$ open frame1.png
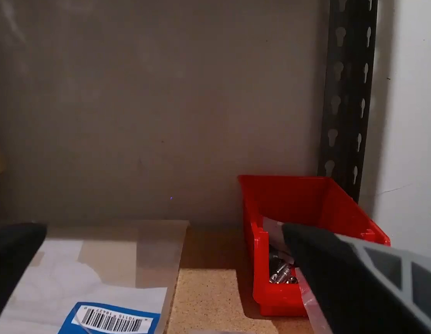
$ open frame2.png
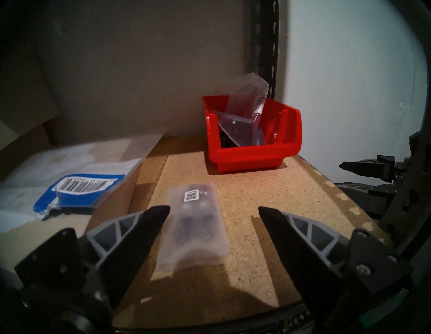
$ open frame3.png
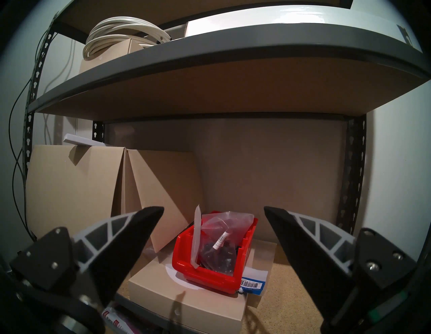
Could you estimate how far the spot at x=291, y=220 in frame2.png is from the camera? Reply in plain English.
It's 8.8 cm away.
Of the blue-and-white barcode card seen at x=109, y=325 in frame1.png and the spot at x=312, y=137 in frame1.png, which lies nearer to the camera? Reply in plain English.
The closer one is the blue-and-white barcode card seen at x=109, y=325 in frame1.png.
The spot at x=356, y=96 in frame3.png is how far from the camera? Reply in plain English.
Its depth is about 23.1 cm.
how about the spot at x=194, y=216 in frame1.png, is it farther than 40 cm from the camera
Yes
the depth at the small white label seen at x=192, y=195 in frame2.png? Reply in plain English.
Estimated at 16.0 cm.
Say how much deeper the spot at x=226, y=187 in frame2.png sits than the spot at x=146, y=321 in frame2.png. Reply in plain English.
I'd say 10.6 cm.
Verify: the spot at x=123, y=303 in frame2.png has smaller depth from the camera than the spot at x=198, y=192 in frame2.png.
Yes
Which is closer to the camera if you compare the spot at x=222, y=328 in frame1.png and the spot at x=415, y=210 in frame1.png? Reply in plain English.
I'd say the spot at x=222, y=328 in frame1.png.
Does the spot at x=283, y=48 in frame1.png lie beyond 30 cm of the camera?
Yes
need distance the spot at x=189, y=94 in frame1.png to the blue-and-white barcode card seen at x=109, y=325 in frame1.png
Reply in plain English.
Around 28.0 cm.
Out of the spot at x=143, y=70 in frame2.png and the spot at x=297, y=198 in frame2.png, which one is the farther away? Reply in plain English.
I'd go with the spot at x=143, y=70 in frame2.png.
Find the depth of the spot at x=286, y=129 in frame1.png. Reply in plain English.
Depth: 45.3 cm.
